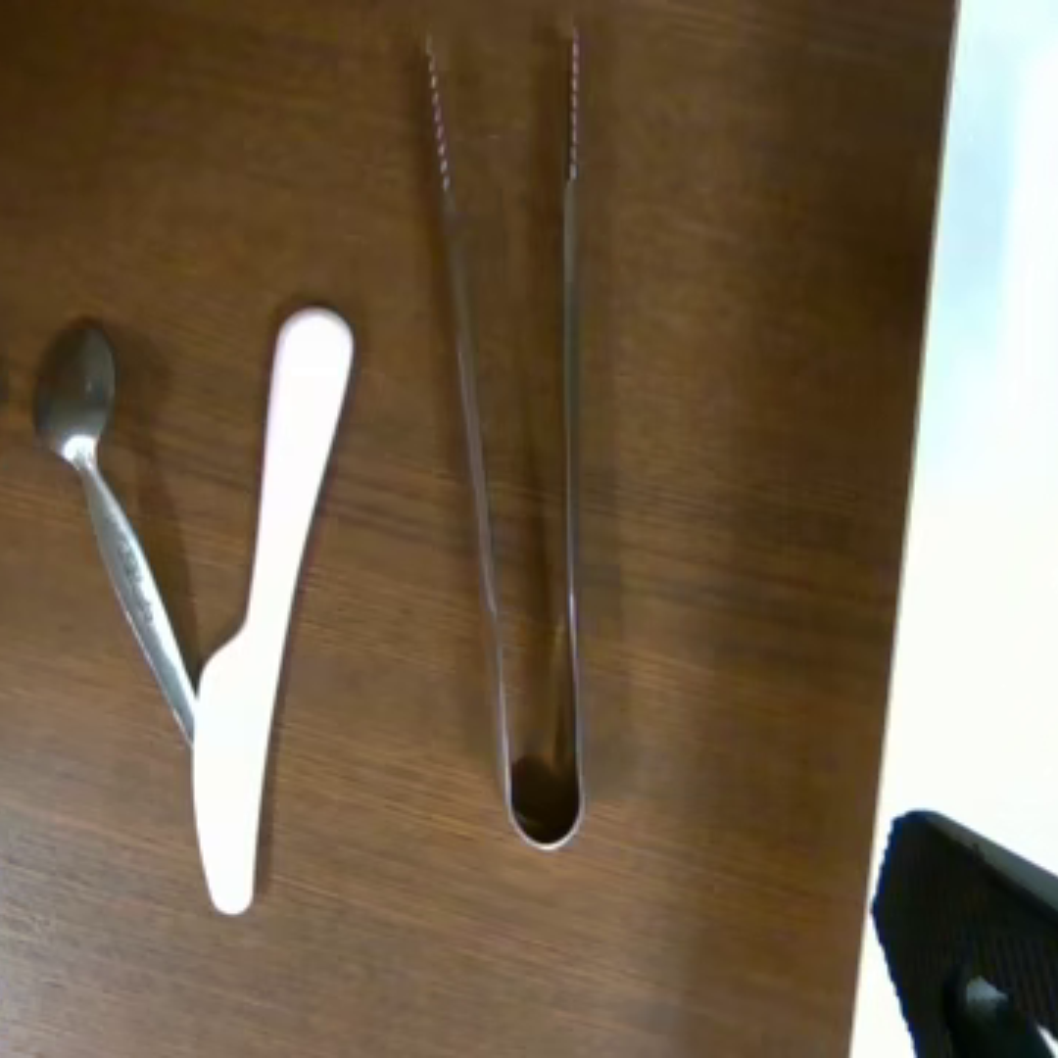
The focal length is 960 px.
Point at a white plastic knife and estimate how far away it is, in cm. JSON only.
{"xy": [239, 680], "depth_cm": 27.7}
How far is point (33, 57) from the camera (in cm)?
29.0
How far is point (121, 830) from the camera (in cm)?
28.0
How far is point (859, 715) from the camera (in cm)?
26.6
